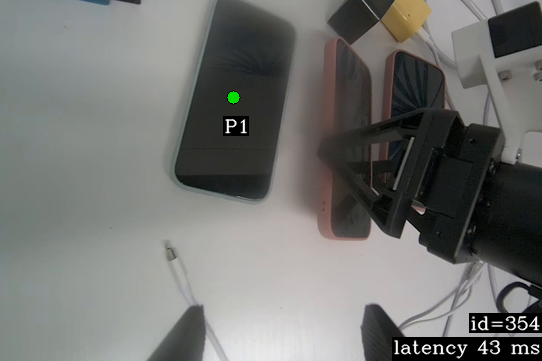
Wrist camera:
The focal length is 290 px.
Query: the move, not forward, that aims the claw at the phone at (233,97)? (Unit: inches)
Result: 1.5 in to the left and 0.9 in up in the end effector's frame.
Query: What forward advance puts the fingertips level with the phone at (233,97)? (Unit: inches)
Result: 5.9 in more.
